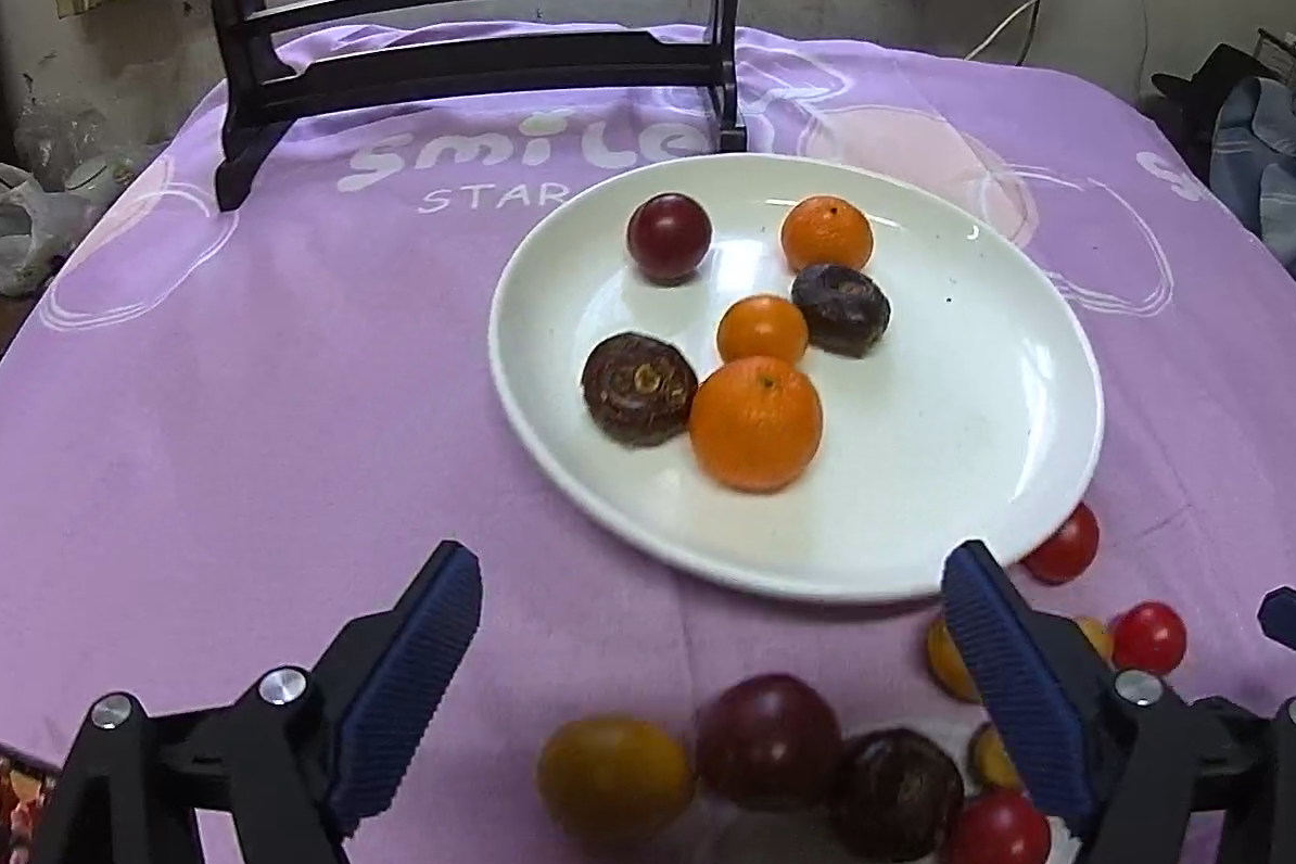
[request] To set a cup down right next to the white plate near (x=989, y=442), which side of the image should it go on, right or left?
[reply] right
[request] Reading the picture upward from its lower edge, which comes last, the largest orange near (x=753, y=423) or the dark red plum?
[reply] the dark red plum
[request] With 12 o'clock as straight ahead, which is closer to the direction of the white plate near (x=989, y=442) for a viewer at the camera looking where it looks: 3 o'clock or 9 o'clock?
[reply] 3 o'clock
